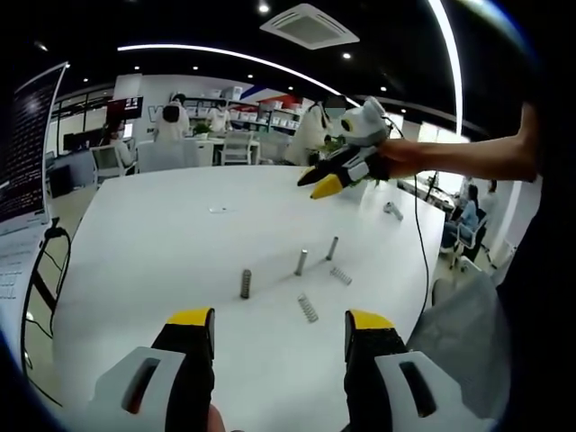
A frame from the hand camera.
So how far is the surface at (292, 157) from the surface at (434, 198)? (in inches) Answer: 97.8 inches
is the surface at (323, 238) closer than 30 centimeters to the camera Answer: No
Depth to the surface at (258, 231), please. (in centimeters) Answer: 49.7 centimeters
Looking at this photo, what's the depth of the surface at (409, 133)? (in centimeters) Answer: 429.9 centimeters
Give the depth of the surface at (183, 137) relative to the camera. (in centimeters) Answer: 208.9 centimeters
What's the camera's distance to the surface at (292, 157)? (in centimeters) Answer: 178.3 centimeters
